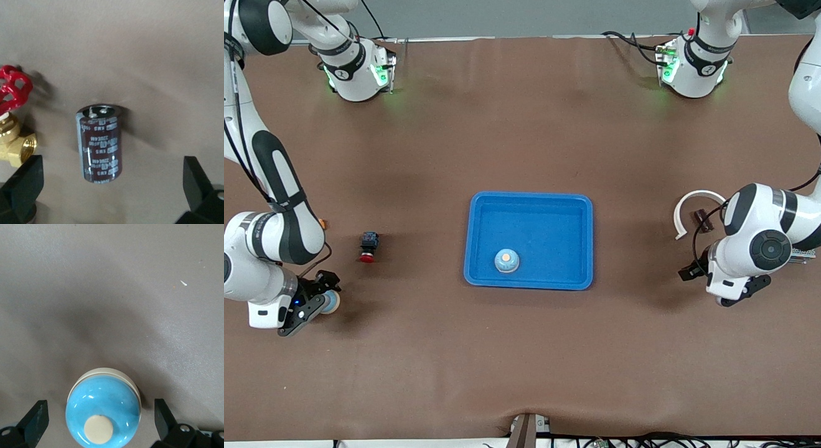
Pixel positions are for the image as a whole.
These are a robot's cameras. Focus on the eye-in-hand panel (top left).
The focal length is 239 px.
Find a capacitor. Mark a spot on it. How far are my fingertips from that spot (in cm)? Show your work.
Where the fingertips would meet: at (113, 169), depth ≈ 16.4 cm
Capacitor: at (100, 142), depth ≈ 15.1 cm
Forward = object depth - fingertip depth = 15.1 - 16.4 = -1.3 cm
Right of the fingertips ≈ -0.7 cm
Down from the fingertips ≈ -2.2 cm
Total distance = √(forward² + right² + down²) = √((-1.3)² + (-0.7)² + (-2.2)²) = 2.6 cm
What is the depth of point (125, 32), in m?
0.157
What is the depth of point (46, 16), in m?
0.162
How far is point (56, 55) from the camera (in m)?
0.169
